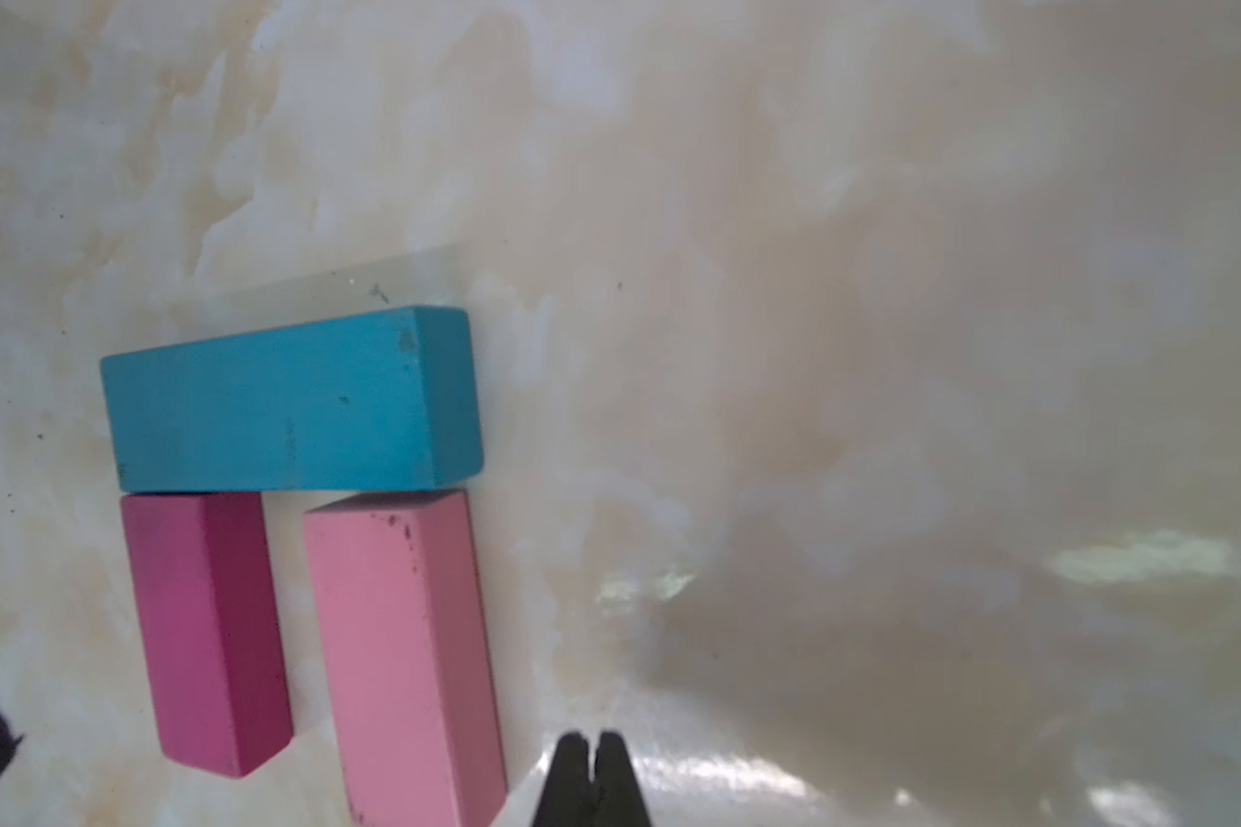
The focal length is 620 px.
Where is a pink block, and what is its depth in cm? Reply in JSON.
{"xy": [391, 546], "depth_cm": 10.7}
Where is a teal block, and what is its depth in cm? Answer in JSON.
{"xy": [341, 404], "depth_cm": 11.0}
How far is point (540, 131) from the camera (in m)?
0.10
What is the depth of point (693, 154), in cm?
9.6
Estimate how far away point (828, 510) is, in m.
0.09
